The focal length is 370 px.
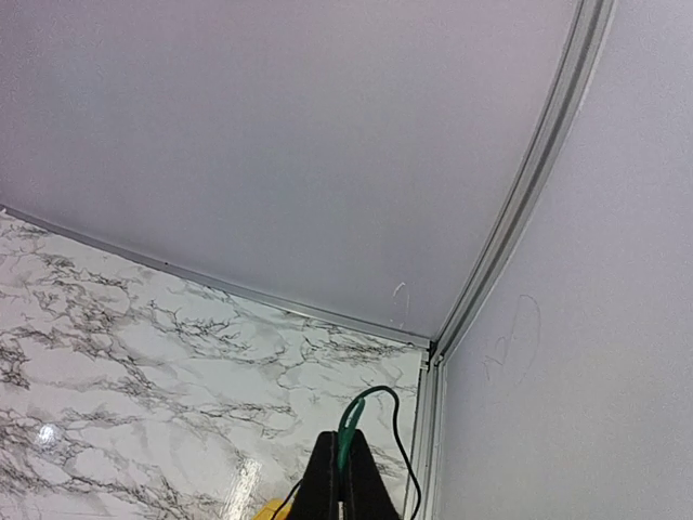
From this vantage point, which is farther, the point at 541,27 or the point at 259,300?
the point at 259,300

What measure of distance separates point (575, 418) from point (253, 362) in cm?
43.5

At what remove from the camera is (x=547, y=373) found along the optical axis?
0.980ft

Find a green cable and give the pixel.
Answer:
(353, 411)

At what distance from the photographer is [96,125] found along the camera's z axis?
0.52m

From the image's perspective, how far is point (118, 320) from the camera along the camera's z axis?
0.54 m

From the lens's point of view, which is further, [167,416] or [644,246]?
[167,416]

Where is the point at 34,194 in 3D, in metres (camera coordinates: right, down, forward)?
(-0.704, -0.146, 0.661)

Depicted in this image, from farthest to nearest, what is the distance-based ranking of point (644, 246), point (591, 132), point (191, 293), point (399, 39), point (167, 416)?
point (191, 293), point (167, 416), point (399, 39), point (591, 132), point (644, 246)

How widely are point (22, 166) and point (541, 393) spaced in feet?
3.33

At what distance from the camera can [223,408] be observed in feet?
1.53

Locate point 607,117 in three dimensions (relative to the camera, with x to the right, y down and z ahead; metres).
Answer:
(0.258, -0.133, 0.275)

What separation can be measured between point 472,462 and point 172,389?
408 mm

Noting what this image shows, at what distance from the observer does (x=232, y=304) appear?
616mm

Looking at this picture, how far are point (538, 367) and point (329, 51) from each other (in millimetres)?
418

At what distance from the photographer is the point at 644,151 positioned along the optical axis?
0.707ft

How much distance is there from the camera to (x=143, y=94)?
0.48m

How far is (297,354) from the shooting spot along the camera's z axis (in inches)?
22.09
